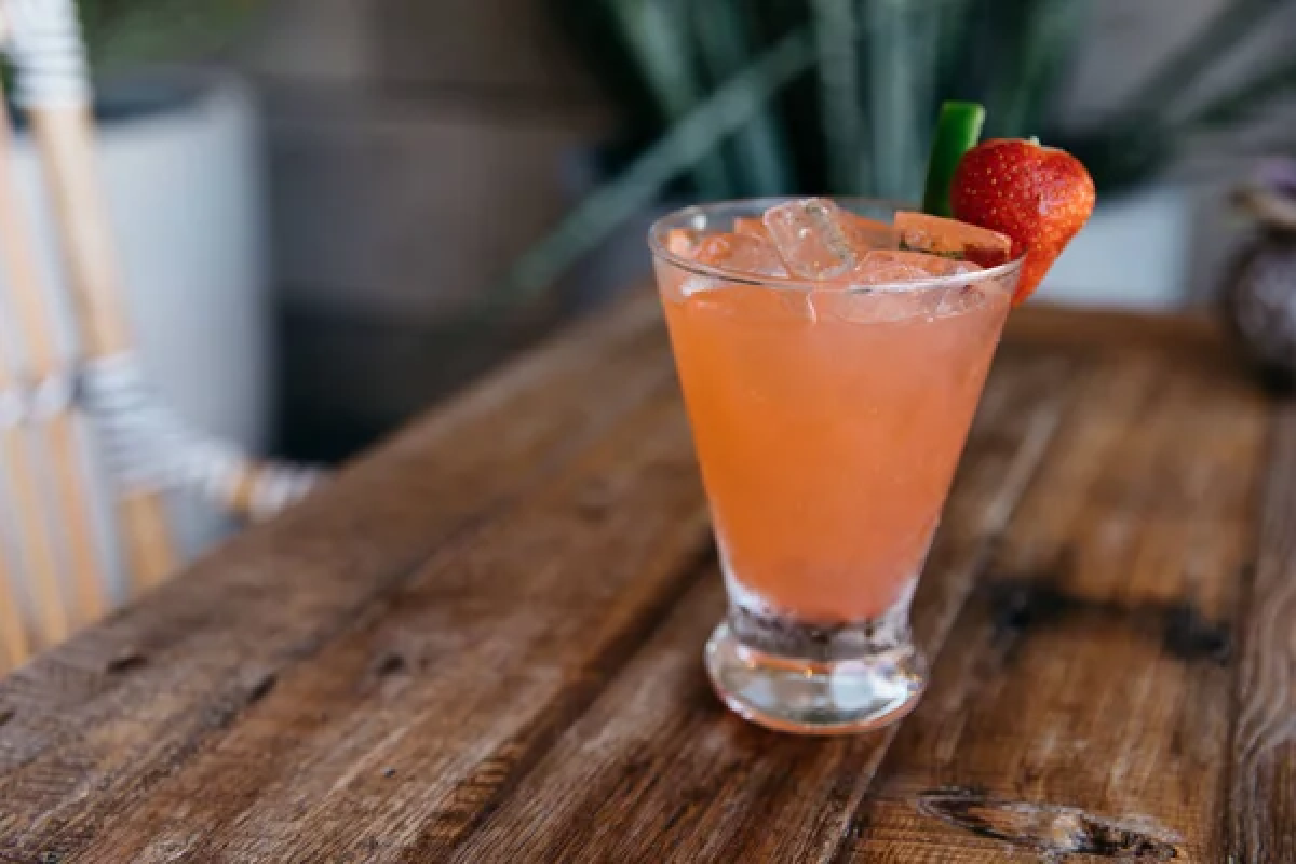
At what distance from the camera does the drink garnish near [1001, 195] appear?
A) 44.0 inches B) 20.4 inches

B)

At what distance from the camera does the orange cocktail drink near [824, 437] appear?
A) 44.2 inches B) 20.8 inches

B)

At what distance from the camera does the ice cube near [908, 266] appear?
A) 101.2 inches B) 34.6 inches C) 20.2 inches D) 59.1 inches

C)

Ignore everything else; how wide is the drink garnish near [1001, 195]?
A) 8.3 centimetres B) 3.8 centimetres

B)

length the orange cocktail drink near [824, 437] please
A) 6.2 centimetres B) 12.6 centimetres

B)

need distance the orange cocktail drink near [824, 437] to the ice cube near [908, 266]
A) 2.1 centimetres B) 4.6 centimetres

B)

